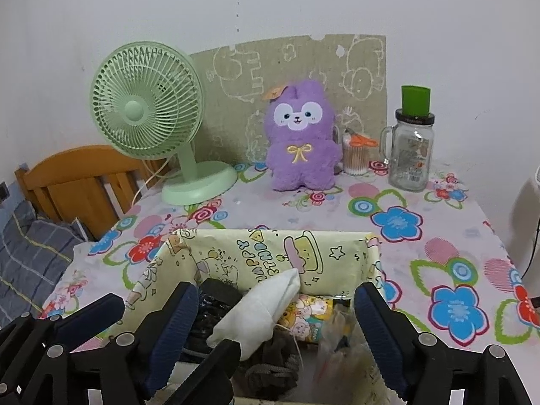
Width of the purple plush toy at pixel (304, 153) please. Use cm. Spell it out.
Twelve centimetres.
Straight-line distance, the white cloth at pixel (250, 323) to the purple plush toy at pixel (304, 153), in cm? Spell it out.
Thirty-four centimetres.
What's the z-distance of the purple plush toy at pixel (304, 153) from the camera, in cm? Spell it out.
Forty-five centimetres.
